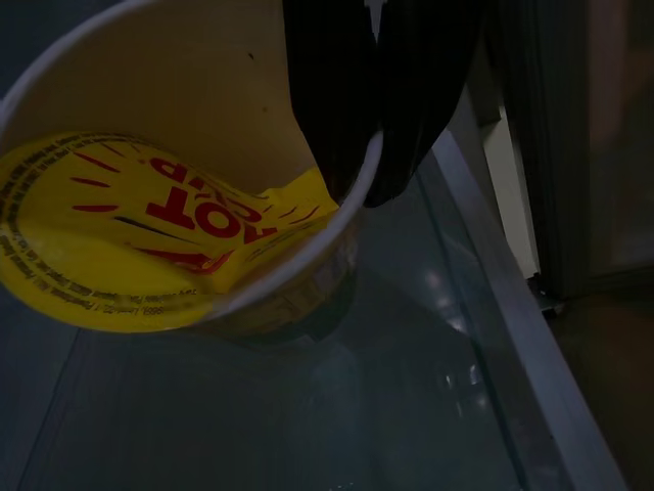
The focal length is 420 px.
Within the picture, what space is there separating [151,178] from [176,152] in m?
0.02

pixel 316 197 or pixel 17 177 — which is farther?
pixel 316 197

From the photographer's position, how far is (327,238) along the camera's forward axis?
0.07 metres

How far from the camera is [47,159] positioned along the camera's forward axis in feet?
0.31

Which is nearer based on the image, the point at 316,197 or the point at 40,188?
the point at 40,188

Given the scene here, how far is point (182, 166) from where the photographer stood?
12.4 centimetres

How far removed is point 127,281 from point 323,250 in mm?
37

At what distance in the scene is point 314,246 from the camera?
72 millimetres

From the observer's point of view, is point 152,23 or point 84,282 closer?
point 84,282

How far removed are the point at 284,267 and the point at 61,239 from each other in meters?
0.05

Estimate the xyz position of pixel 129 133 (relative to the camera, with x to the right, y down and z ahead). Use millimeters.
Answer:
(-57, -31, 118)

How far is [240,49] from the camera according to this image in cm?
11.8

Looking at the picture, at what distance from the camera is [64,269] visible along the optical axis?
7.7cm

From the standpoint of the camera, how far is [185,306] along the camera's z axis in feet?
0.23

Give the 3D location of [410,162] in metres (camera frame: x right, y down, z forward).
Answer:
(0.016, -0.015, 0.081)

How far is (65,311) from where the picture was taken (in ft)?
0.23
